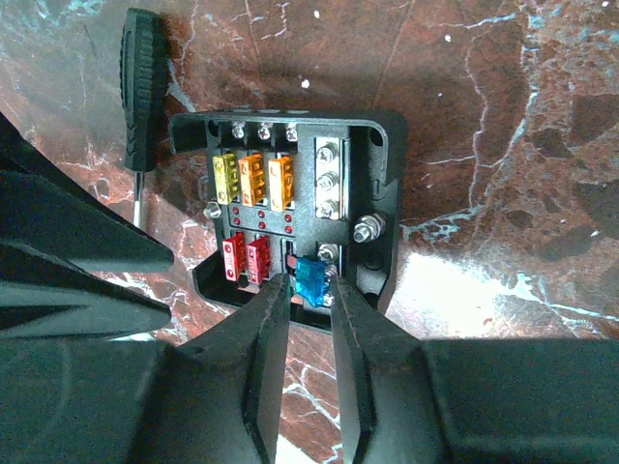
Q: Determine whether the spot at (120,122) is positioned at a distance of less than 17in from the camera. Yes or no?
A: Yes.
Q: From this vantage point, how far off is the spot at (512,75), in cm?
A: 12cm.
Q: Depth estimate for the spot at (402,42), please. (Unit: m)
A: 0.13m.
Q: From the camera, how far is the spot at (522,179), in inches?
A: 5in.
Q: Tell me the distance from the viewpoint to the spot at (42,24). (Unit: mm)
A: 199mm.
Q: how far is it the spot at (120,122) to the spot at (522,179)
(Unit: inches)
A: 8in.
